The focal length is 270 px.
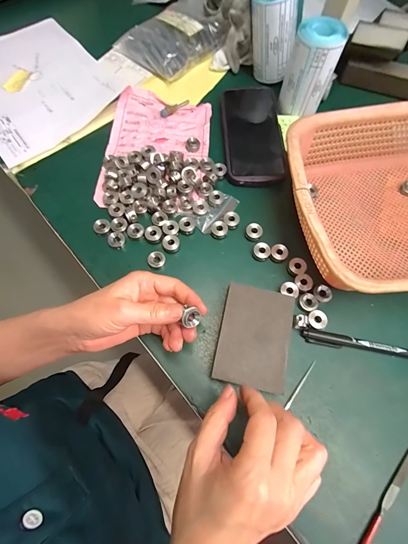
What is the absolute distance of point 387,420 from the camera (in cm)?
25.6

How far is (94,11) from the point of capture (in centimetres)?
57.8

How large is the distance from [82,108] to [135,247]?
0.25m

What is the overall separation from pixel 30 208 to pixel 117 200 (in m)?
1.60

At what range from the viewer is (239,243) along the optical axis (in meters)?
0.32

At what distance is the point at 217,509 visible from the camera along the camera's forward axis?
0.16 m

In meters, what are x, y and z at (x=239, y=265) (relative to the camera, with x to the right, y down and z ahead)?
(0.043, -0.008, 0.316)

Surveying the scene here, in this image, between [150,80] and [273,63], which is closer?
[273,63]

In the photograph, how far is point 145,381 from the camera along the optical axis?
1.567ft

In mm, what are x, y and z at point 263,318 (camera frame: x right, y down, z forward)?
(60, 47, 267)

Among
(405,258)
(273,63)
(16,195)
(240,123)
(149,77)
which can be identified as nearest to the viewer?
(405,258)

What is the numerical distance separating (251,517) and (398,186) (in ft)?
1.29

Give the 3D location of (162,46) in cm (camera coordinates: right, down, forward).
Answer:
(-6.4, -34.5, 40.8)

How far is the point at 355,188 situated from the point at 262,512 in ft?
1.17

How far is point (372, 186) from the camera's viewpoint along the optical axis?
1.157ft

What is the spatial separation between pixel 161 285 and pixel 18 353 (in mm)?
152

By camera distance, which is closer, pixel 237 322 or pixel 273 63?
pixel 237 322

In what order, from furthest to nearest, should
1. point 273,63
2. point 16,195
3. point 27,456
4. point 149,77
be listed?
1. point 16,195
2. point 149,77
3. point 273,63
4. point 27,456

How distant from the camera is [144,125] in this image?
0.39 meters

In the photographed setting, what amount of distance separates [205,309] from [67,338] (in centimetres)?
12.5

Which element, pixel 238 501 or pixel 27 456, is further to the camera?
pixel 27 456

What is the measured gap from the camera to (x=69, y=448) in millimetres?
228

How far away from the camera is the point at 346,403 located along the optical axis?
0.859ft
